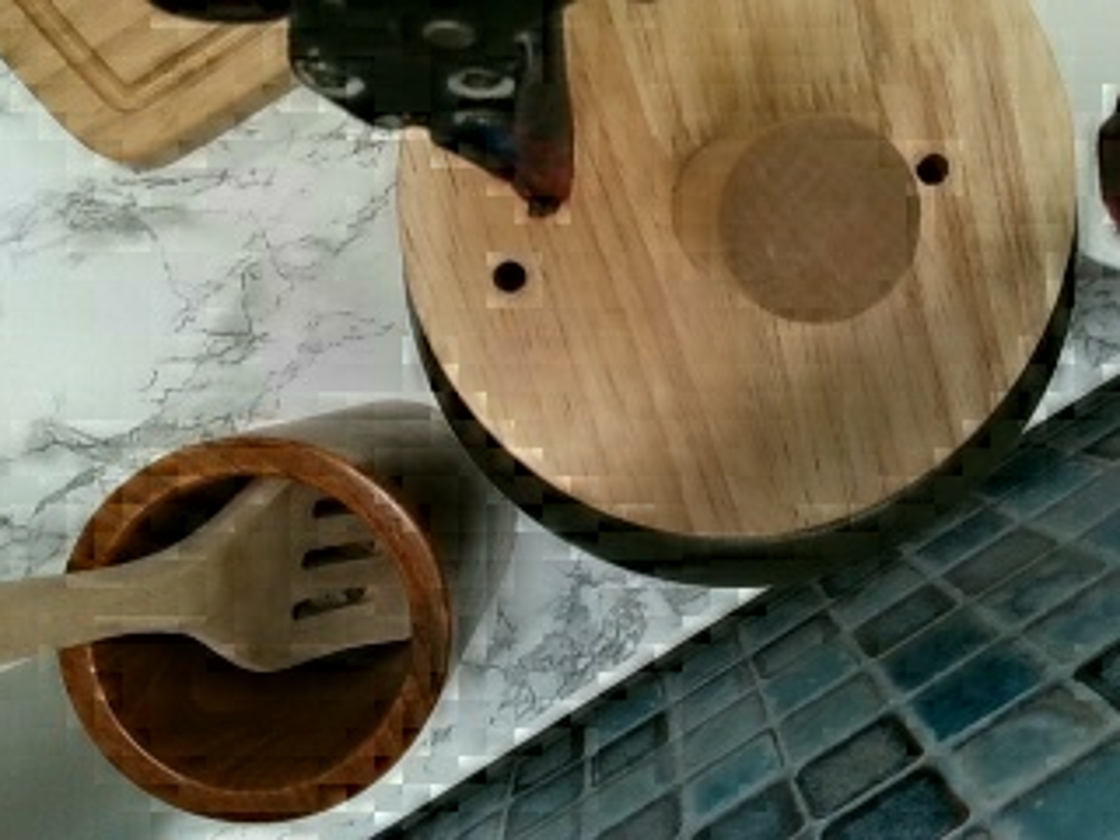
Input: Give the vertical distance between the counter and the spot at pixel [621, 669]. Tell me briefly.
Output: Its height is 0.0 centimeters.
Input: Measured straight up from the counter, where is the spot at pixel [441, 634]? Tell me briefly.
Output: It's 14.4 centimeters up.
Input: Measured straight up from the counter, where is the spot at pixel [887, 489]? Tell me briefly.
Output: Its height is 15.5 centimeters.
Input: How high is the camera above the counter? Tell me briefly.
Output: The camera is at 39.3 centimeters.
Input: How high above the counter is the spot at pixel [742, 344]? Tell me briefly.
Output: Its height is 15.9 centimeters.
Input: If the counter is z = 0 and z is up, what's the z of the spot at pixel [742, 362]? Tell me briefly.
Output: It's 15.9 centimeters up.
